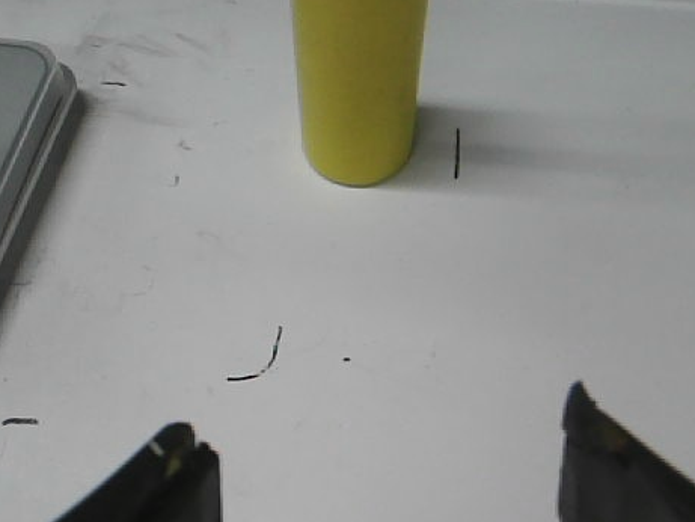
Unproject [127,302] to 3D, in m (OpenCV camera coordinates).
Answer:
(-0.109, 0.021, 0.371)

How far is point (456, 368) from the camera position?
1.156ft

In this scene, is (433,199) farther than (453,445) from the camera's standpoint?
Yes

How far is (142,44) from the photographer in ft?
1.554

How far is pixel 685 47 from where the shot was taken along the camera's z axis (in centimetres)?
47.7

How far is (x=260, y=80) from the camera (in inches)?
18.01

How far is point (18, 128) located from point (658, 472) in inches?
14.56

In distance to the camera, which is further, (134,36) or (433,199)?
(134,36)

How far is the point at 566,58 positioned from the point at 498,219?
0.457 feet

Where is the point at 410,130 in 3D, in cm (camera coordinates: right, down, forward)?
(3.4, -7.1, 40.3)

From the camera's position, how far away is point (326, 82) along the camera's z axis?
1.139 feet

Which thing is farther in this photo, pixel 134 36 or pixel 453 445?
pixel 134 36

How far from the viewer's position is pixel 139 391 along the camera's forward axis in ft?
1.135

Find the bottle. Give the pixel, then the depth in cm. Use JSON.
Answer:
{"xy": [358, 50], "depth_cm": 32.1}

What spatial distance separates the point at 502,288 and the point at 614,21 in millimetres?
227

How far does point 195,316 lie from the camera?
0.368 meters

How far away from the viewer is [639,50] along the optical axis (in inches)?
18.72

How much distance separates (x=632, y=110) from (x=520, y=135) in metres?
0.073
